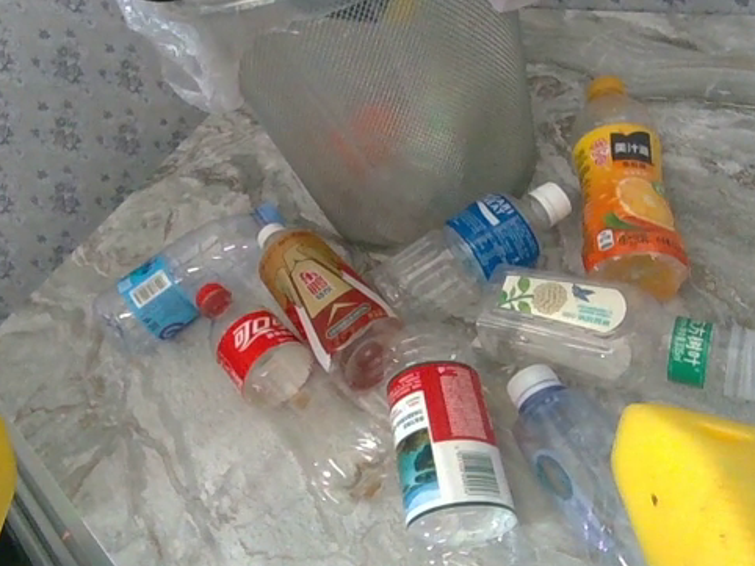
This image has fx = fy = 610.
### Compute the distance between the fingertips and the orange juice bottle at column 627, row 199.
That's about 39 cm.

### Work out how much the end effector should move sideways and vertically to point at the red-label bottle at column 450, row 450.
Move the gripper 8 cm right and 20 cm down.

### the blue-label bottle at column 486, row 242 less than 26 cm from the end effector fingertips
Nope.

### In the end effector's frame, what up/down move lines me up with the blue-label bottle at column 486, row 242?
In gripper coordinates, the vertical correction needed to align with the blue-label bottle at column 486, row 242 is 14 cm down.

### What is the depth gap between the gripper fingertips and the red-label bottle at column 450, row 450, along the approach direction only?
19 cm along the approach axis.

